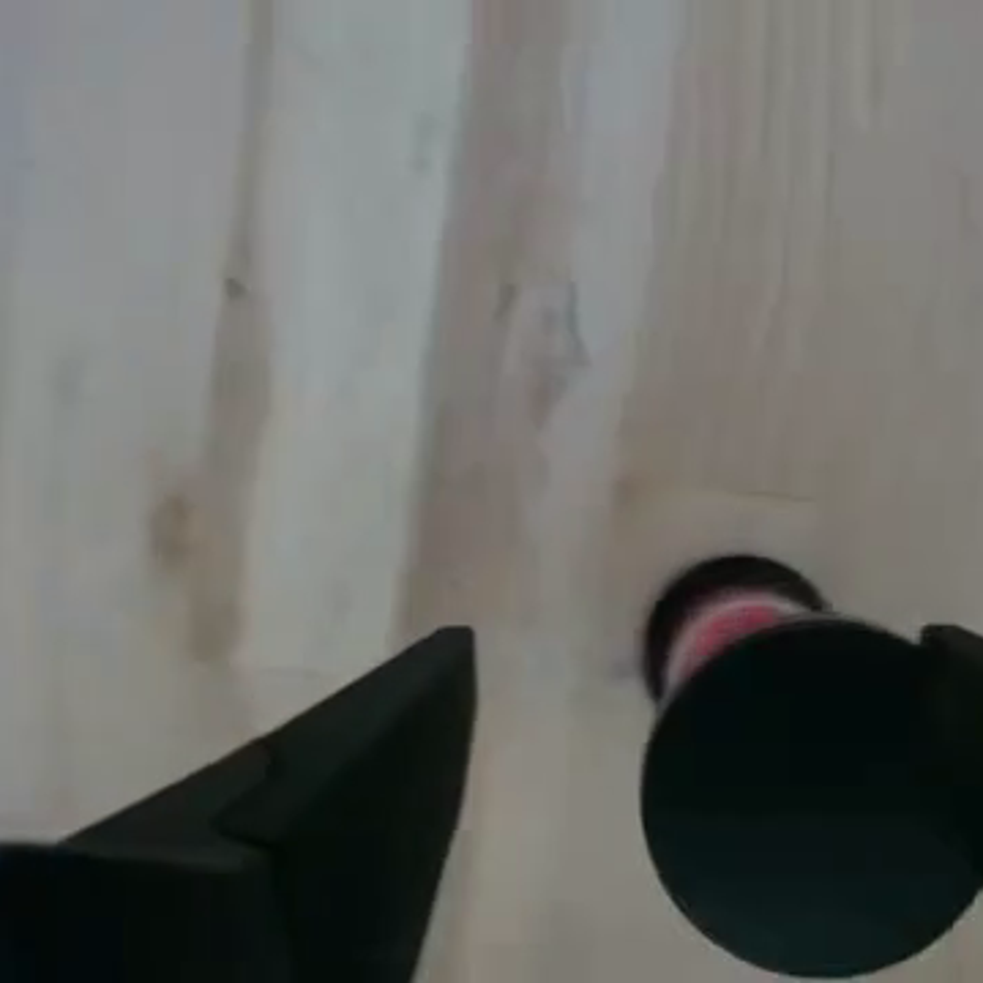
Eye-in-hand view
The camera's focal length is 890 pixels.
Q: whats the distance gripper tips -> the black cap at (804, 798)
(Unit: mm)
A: 22 mm
